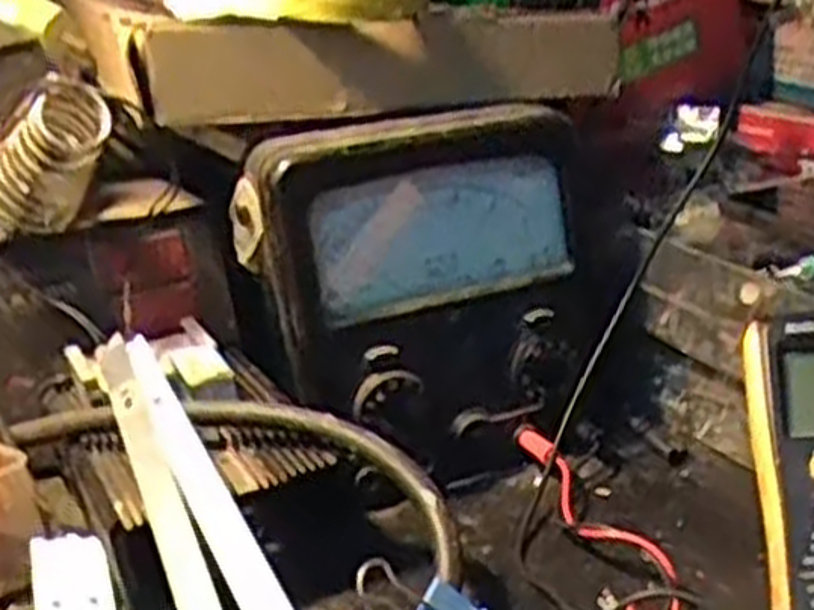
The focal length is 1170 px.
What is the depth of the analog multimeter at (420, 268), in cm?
59.7
